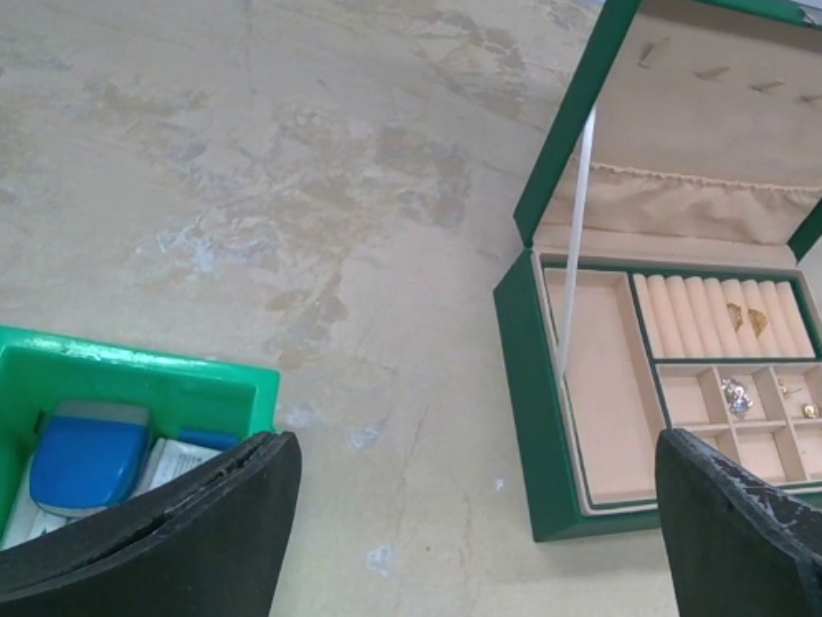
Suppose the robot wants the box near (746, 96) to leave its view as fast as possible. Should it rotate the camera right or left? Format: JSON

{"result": "left"}

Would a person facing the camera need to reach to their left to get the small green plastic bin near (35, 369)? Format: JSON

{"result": "no"}

